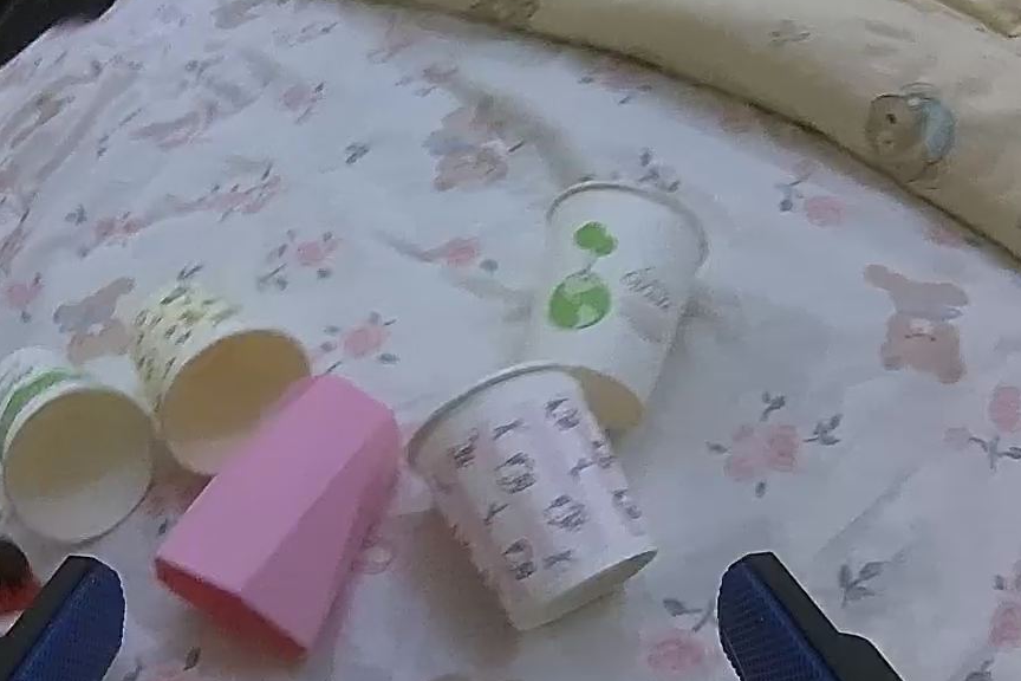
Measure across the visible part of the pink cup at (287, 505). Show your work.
Physical size ≈ 5.9 cm
Endpoints: (226, 460), (358, 559)
Apparent size = √((358 − 226)² + (559 − 460)²) = 165 px
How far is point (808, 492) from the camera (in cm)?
24.5
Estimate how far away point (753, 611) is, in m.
0.10
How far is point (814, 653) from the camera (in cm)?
7.8
